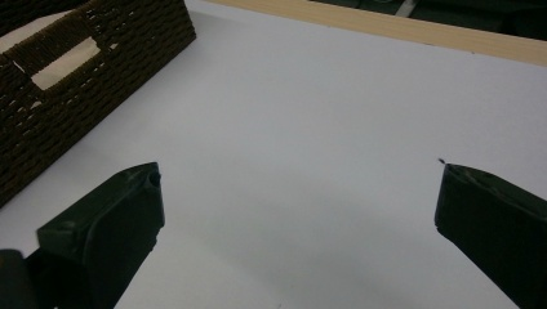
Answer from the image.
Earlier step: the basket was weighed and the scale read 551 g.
How much distance separates the camera from the point at (x=404, y=89)? Round it. Say it as you would aloud. thirty-four centimetres
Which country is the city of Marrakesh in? Marrakesh is in Morocco.
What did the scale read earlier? The scale read 551 g.
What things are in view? Woven basket, white surface, gripper fingers, pale wooden edge
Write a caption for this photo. An open gripper hovers over a white surface beside a dark woven container.
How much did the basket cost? Can't tell from the photo
Measure the straight-line distance from the point at (x=143, y=157) to the point at (x=404, y=89). Round it. Say it as you would aloud. thirty-two centimetres
